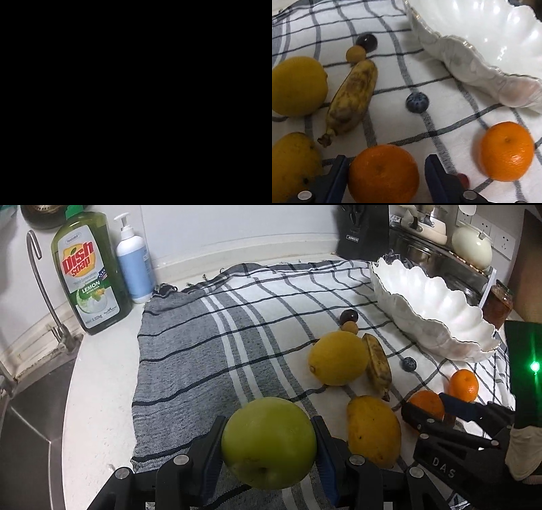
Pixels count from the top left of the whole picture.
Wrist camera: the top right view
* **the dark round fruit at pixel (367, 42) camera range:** 21.7 cm
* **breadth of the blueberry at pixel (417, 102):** 2.1 cm
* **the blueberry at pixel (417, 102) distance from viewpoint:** 16.4 cm
